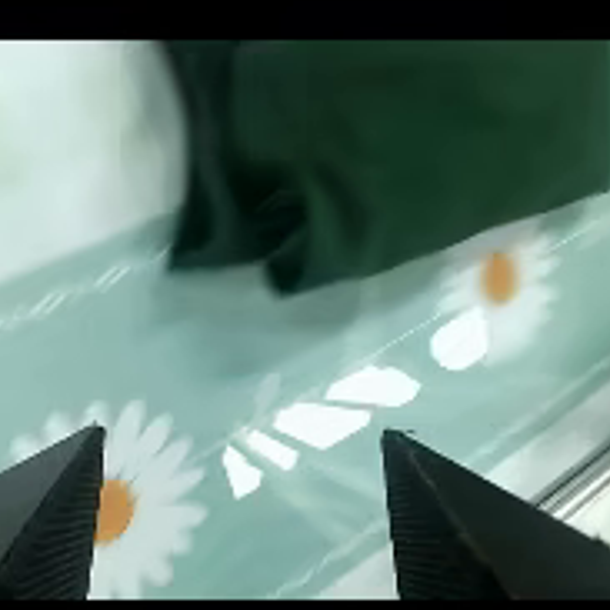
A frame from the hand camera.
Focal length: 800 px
(1) Which is nearer in depth, pixel (411,148) or pixel (195,285)?
Solution: The closer one is pixel (195,285).
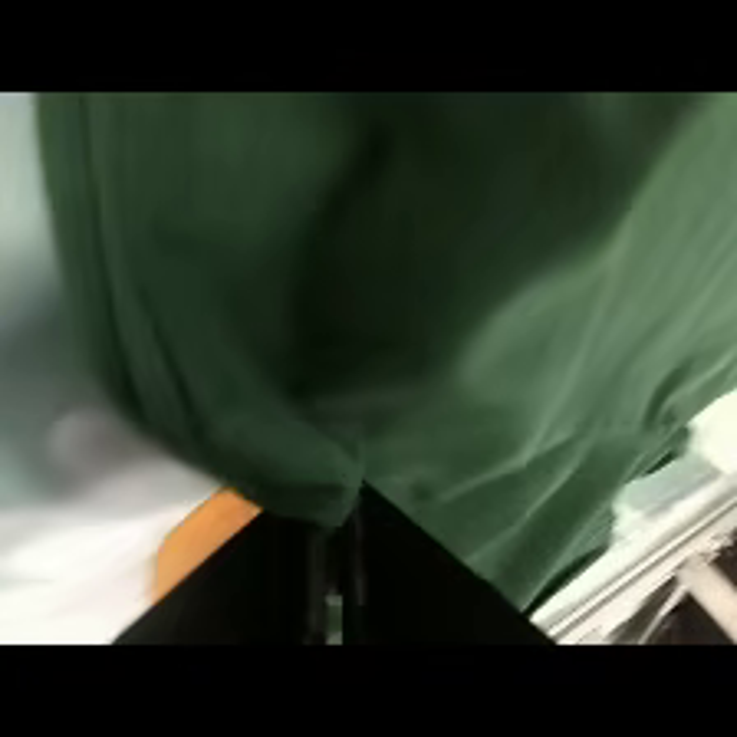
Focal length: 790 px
(2) Which is nearer in depth, pixel (70,136) or pixel (162,475)?
Solution: The closer one is pixel (70,136).
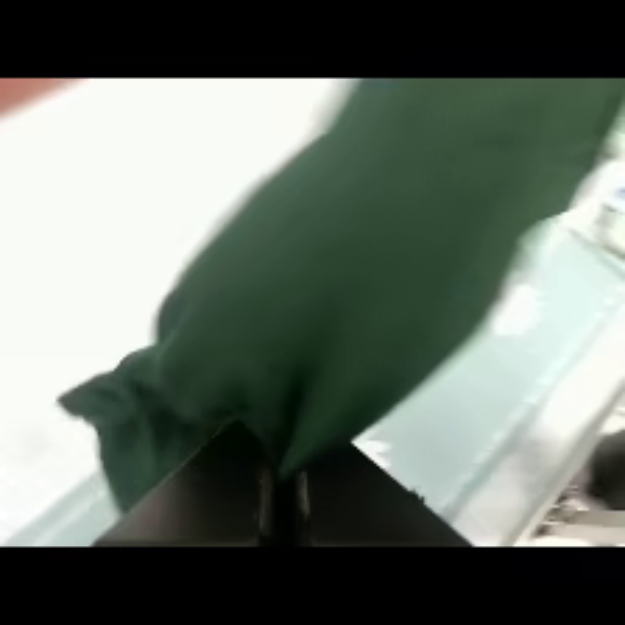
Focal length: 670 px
(3) Which is nearer in depth, pixel (417,414) or pixel (562,288)?
Solution: The closer one is pixel (417,414).
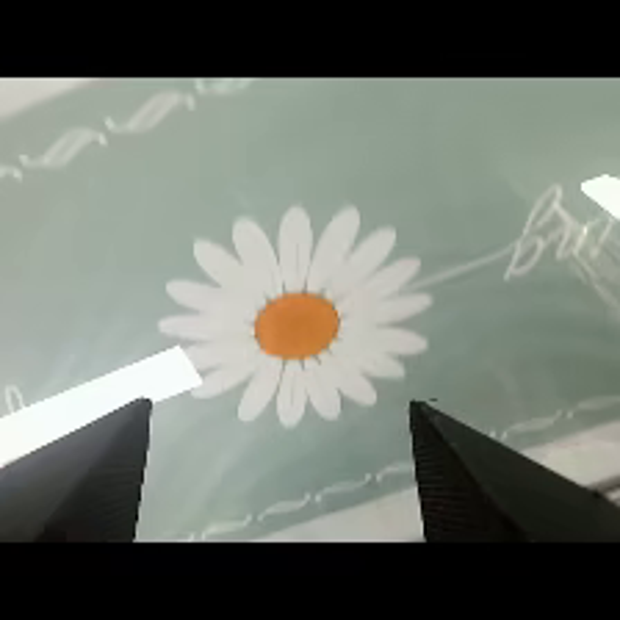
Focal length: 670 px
(4) Which is nearer in depth, pixel (399,438) or pixel (510,197)?
Solution: The closer one is pixel (510,197).
